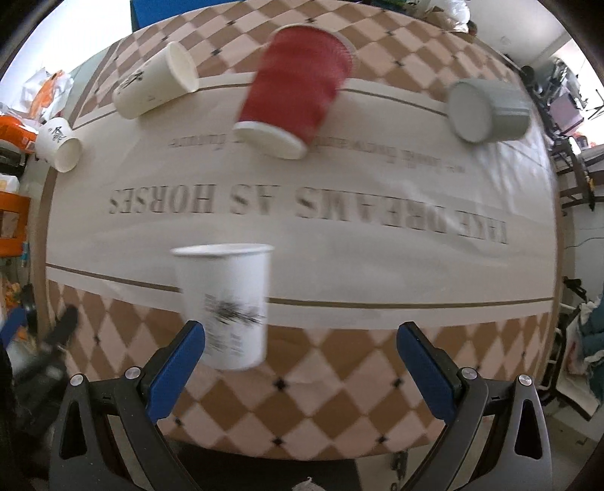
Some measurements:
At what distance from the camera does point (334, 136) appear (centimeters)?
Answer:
20.6 cm
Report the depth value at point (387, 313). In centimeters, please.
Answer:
20.4 cm
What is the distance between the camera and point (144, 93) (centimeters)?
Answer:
15.9 cm
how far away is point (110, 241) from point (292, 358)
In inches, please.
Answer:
9.4 in
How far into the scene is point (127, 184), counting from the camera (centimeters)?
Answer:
20.3 cm
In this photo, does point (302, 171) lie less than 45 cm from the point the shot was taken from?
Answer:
yes
